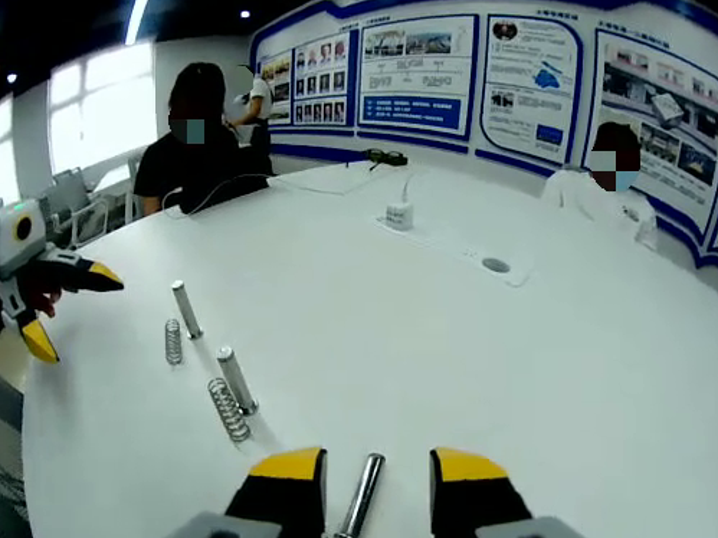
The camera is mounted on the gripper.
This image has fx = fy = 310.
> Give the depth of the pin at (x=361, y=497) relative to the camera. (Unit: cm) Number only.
13.1
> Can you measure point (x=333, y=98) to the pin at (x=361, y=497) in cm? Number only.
334.5
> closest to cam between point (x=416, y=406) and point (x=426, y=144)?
point (x=416, y=406)
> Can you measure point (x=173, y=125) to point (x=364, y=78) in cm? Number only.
228.0
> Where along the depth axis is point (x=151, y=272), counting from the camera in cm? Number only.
37.1
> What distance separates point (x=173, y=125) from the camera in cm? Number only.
71.6
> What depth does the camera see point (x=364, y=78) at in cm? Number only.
245.4
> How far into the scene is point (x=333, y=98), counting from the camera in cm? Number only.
284.4
